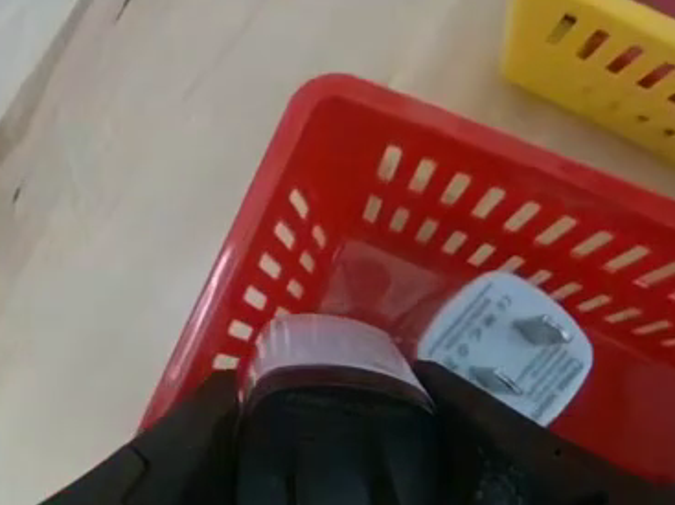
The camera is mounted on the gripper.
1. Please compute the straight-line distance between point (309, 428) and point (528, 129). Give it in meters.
0.115
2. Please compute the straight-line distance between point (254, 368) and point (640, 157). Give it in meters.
0.123
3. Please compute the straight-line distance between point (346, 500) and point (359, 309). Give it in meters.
0.074
